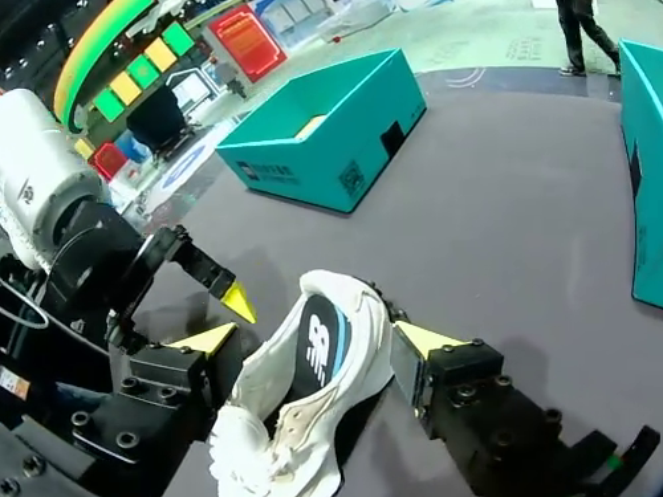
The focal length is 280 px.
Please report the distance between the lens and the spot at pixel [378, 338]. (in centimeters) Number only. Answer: 21.6
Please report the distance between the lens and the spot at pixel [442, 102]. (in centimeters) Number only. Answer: 48.5
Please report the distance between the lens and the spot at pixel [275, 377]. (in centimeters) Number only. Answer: 24.4
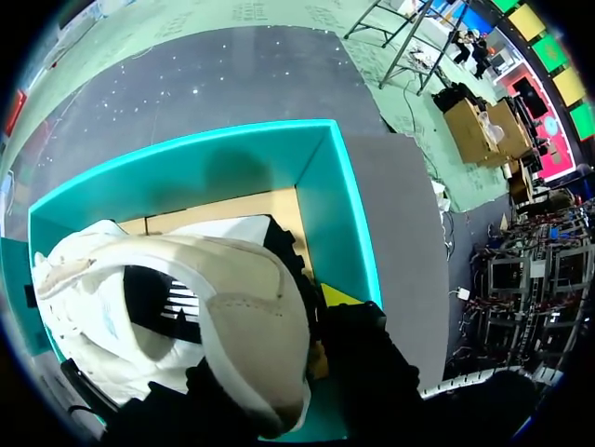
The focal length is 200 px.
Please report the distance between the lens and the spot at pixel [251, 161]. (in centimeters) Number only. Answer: 15.5
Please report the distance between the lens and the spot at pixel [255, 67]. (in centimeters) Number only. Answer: 119.0
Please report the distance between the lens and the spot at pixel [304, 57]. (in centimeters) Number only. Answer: 132.0
